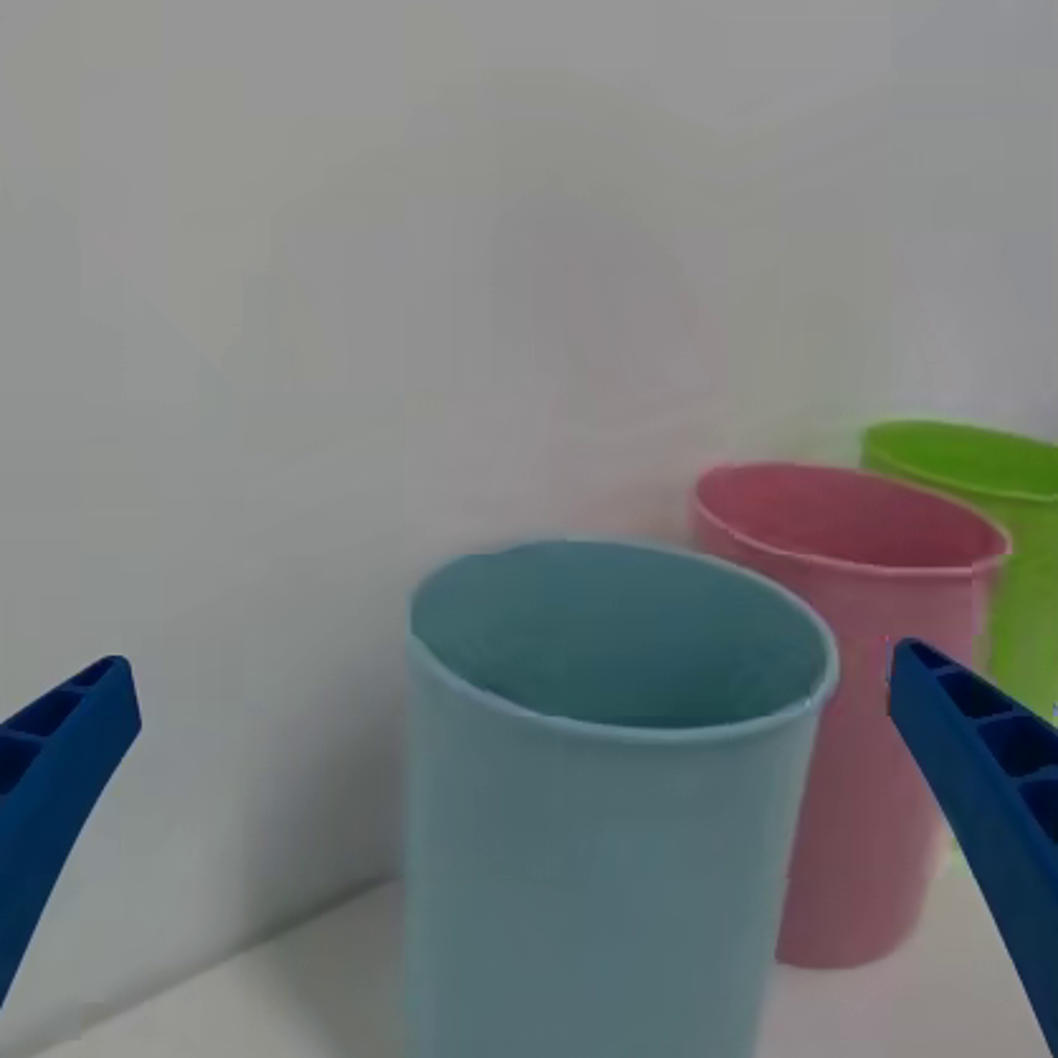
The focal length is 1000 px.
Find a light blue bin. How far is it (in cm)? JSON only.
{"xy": [603, 902], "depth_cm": 32.4}
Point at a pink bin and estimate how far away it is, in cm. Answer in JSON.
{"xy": [882, 773], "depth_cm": 47.8}
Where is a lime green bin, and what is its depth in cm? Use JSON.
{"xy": [1036, 545], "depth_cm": 58.1}
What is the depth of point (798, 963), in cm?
50.5
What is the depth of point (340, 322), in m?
0.447
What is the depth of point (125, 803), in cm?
43.4
